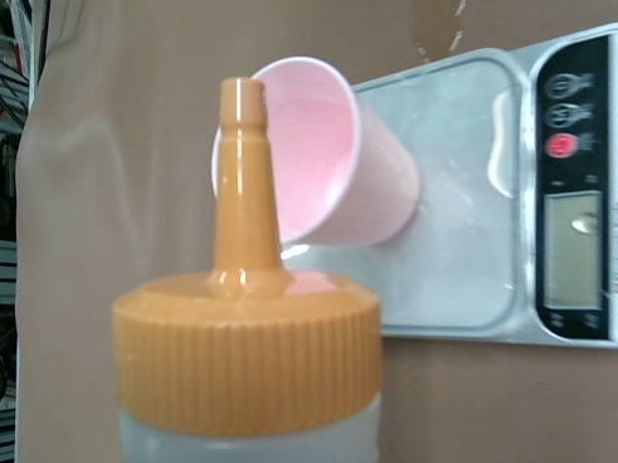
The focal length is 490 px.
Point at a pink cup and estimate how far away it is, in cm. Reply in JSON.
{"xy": [326, 150], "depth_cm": 26.5}
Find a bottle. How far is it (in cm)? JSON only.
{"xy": [248, 360], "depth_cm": 7.4}
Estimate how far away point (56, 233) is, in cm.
53.3
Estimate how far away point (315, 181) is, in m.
0.272
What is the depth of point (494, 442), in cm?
26.4
